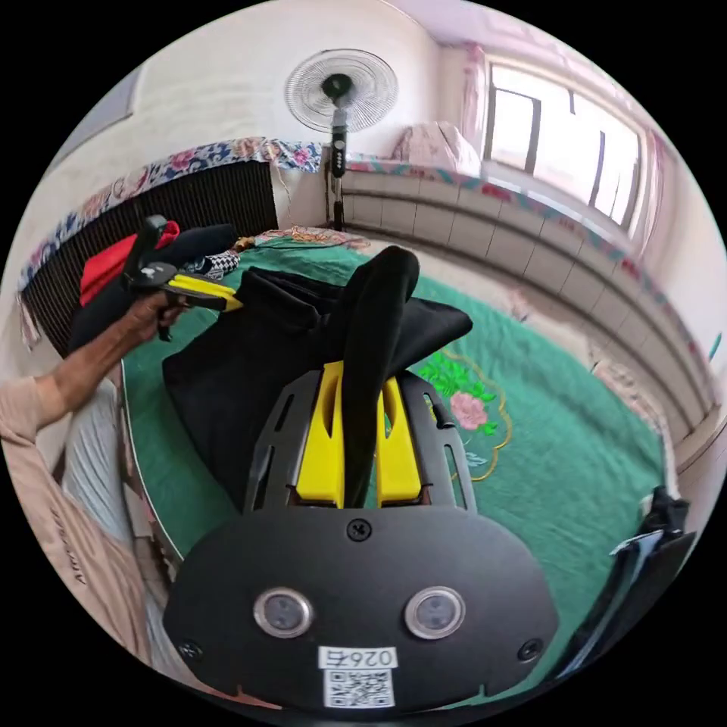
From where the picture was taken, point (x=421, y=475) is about sixty-four millimetres away.
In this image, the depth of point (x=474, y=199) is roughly one thousand one millimetres.
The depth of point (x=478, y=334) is five hundred twenty-four millimetres.
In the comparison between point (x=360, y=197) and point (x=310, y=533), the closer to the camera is point (x=310, y=533).
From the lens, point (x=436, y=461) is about sixty-seven millimetres away.
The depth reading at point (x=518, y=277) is one thousand one hundred fifty-one millimetres.
